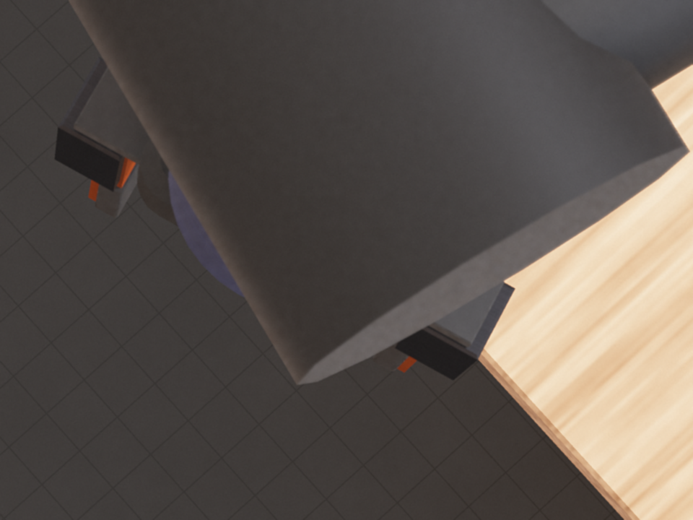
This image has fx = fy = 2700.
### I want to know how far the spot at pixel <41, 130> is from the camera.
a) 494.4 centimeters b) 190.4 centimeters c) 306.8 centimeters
b

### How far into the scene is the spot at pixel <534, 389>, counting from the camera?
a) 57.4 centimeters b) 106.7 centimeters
b

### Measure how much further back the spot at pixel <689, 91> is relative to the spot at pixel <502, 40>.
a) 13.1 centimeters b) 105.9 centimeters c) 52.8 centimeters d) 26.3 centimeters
c

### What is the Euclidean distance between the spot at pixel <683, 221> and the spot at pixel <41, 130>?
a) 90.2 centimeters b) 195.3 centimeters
a

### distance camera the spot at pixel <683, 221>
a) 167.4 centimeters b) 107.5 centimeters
b

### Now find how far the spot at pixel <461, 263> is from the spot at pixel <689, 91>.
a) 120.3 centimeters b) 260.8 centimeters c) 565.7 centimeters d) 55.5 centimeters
d

